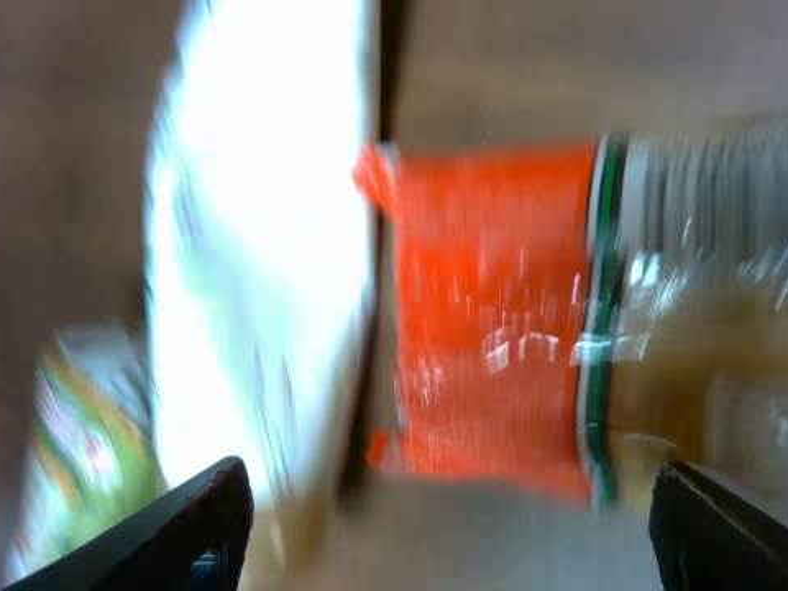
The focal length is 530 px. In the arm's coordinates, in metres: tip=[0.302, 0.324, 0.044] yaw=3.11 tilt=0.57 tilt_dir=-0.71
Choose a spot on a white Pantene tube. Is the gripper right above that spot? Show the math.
White Pantene tube: pixel (258, 212)
Spot straight below the gripper: (518, 425)
Error right in the image ≈ -0.067 m
Error up in the image ≈ 0.052 m
Image right, in the arm's axes = (cos(yaw), sin(yaw)) = (cos(3.11), sin(3.11)) = (-1.000, 0.032)
Image up, in the arm's axes = (-sin(yaw), cos(yaw)) = (-0.032, -1.000)
Move = error right × image right + error up × image up = -0.067 × (-1.000, 0.032) + 0.052 × (-0.032, -1.000) = (0.065, -0.054) m
New position = tip + move = (0.302, 0.324) + (0.065, -0.054) = (0.367, 0.270) m
Length of the move = √(0.065² + (-0.054)²) = 0.085 m
Lined up (within 0.02 m)? 0.085 ≥ 0.02, so no
